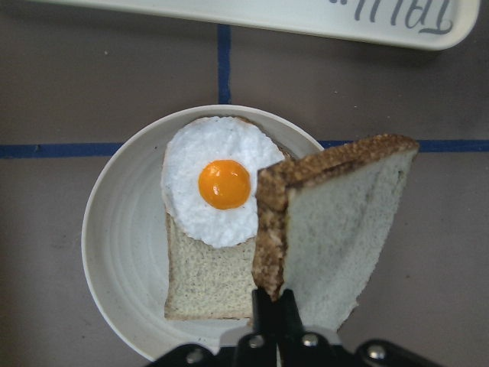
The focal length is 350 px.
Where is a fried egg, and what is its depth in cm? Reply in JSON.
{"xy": [216, 154], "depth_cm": 24.5}
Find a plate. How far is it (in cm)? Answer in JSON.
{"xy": [124, 248], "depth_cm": 26.4}
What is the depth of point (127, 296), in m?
0.263
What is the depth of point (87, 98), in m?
0.261
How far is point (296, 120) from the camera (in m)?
0.277
